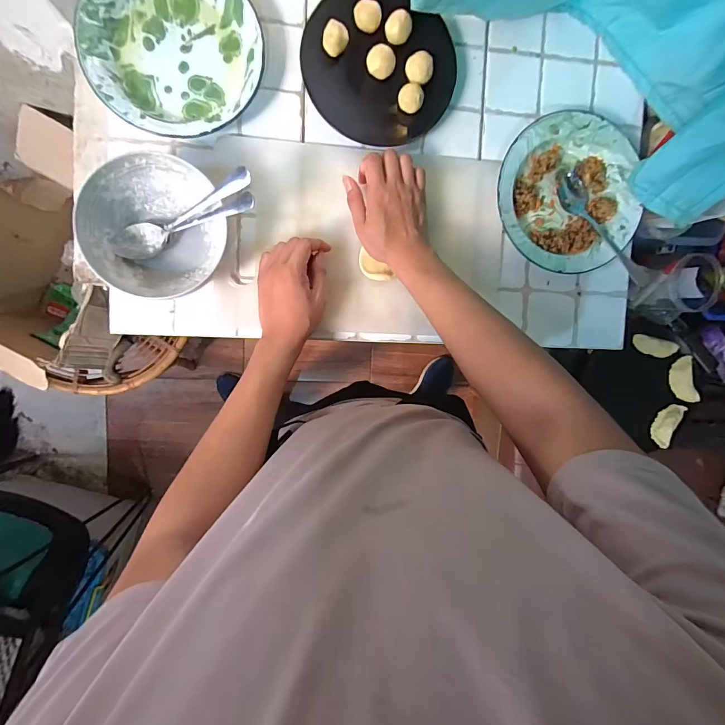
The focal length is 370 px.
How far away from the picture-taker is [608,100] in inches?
21.45

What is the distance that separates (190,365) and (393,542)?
1.313m

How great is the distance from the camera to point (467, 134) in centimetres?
52.2

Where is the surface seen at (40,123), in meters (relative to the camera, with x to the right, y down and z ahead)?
(-0.582, -0.433, 0.667)

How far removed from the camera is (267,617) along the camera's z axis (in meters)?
0.204

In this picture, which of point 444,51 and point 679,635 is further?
point 444,51

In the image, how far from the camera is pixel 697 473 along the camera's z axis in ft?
3.693

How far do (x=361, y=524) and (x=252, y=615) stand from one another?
8.6 cm

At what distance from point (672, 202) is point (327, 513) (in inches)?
23.87

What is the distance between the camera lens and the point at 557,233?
53.6 cm

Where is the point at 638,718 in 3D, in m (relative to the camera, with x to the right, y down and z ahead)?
(0.107, 0.138, 0.142)

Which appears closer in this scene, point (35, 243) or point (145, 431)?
point (35, 243)

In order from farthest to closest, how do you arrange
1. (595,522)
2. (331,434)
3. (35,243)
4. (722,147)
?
(35,243) → (722,147) → (331,434) → (595,522)

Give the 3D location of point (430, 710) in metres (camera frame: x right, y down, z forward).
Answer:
(0.030, 0.151, 0.160)

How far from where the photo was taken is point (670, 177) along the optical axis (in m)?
0.479

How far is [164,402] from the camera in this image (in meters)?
1.376

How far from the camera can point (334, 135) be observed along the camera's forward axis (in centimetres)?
49.9

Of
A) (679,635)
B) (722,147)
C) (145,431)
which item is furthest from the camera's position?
(145,431)

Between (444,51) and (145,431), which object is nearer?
(444,51)

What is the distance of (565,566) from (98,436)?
1.576 metres

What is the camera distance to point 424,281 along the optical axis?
16.98 inches

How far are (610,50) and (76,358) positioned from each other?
41.65 inches

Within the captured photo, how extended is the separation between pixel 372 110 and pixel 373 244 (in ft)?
0.628
